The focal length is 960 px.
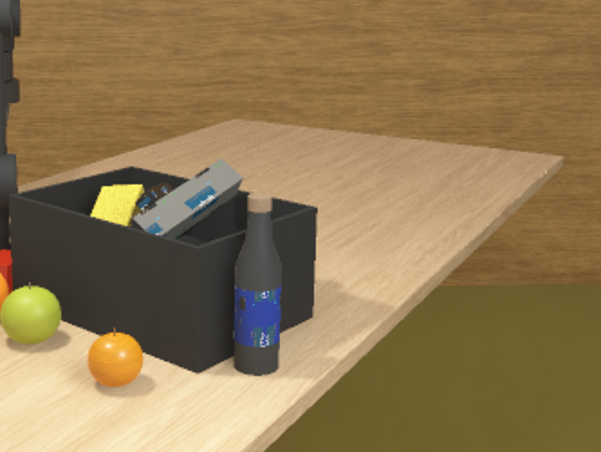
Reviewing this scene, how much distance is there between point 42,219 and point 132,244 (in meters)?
0.186

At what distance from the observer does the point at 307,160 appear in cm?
246.3

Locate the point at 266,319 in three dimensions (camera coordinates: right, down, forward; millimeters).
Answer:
(-44, 118, 1227)

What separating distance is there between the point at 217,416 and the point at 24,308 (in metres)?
0.322

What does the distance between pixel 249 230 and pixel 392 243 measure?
64.7cm

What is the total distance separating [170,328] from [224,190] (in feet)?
0.768

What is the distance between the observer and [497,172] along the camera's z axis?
2.392m

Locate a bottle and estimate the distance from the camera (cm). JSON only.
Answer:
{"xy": [257, 293], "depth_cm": 121.4}

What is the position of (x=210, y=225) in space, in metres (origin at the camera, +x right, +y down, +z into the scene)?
(-0.143, -0.001, 1.519)

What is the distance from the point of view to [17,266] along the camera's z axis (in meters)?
1.426

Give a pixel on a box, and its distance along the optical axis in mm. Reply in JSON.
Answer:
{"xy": [190, 201], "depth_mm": 1353}

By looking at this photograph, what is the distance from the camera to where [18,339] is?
1277 mm

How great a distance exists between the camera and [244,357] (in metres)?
1.243

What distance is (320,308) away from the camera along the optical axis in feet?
4.864

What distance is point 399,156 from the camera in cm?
253.6

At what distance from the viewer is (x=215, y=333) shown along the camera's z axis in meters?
1.257
